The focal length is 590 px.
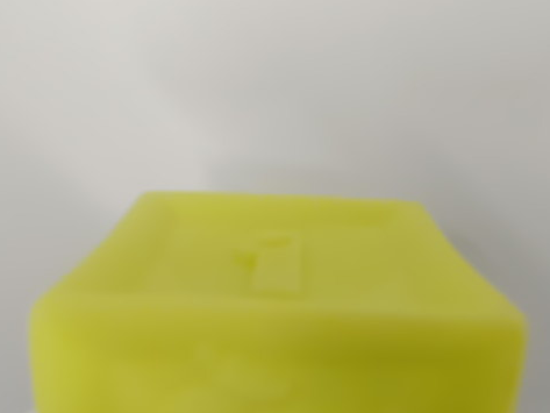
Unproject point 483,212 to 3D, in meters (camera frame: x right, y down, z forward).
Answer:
(0.055, 0.002, 0.155)

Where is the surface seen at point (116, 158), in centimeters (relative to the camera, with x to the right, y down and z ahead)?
(-4.0, -1.2, 15.0)

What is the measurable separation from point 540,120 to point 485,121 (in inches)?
0.54

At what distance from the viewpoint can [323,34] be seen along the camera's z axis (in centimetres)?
14.3

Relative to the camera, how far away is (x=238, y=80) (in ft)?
0.478

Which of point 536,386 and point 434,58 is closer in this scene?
point 434,58

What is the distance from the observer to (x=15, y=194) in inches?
6.00

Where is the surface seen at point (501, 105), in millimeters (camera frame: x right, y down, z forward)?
(57, -25, 148)

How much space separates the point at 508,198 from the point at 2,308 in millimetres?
138

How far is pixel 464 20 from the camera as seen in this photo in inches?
5.62

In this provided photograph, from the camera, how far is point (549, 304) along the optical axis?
162mm

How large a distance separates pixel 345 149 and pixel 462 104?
0.031 meters

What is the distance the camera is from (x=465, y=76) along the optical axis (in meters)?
0.146

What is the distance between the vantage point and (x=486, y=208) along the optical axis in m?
0.155

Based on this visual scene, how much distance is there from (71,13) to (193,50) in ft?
0.097

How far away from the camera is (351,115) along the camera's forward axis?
0.487 feet

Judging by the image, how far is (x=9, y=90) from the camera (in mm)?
146

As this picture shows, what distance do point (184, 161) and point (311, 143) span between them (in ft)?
0.107

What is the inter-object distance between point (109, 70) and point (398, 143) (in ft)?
0.242

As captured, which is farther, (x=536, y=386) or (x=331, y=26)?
(x=536, y=386)
